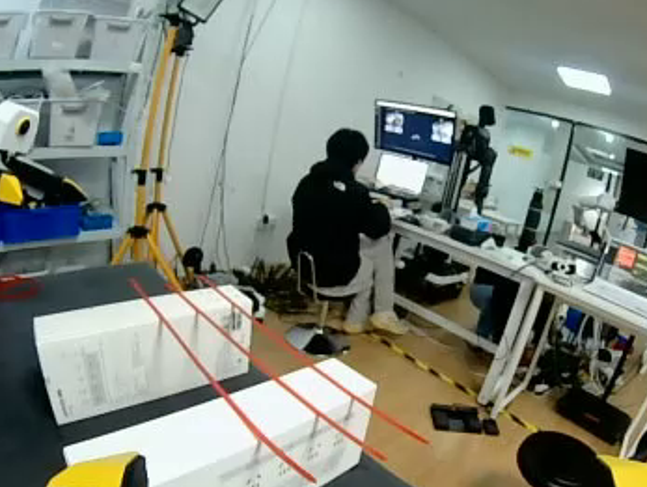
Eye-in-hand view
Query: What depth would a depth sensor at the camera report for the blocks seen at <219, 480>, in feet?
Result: about 0.8 feet
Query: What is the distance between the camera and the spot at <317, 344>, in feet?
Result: about 7.2 feet
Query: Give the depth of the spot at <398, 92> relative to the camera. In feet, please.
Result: about 12.4 feet
